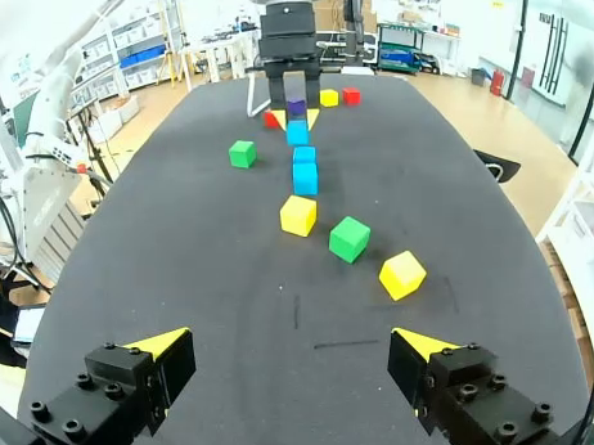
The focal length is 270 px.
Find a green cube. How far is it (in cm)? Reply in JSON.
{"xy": [351, 234], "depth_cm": 26.7}
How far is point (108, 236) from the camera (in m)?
0.320
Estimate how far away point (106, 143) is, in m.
2.313
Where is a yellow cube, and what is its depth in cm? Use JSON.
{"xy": [297, 215], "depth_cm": 28.8}
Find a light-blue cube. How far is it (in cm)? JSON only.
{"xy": [306, 175], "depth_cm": 33.4}
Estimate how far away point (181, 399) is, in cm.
18.8
